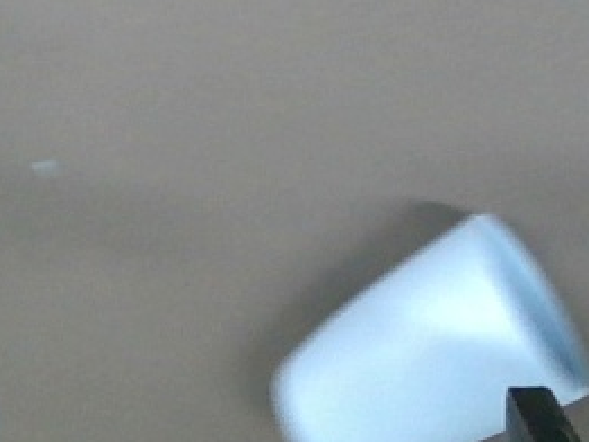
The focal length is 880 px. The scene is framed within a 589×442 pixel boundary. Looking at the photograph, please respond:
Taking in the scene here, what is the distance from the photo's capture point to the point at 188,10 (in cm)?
36.6

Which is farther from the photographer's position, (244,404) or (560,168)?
(244,404)

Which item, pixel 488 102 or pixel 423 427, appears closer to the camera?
pixel 488 102

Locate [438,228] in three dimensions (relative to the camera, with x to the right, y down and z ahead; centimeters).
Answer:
(6.3, 0.3, 38.1)

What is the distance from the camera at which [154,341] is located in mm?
415

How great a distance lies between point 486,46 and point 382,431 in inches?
6.81

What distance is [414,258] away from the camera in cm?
38.5

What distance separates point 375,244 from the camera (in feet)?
1.270

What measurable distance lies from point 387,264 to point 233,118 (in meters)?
0.093

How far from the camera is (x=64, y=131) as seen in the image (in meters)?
0.390

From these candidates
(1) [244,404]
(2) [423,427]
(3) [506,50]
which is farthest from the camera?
(1) [244,404]

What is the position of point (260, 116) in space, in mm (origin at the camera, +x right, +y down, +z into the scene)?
(-15, -46, 376)

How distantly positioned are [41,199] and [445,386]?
7.76 inches

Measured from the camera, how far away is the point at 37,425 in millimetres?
436

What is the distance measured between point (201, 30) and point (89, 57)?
0.052m

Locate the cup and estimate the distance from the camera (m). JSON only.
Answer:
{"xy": [427, 350], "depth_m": 0.376}

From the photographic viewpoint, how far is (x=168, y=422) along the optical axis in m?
0.427

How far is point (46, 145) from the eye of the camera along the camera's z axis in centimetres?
39.3
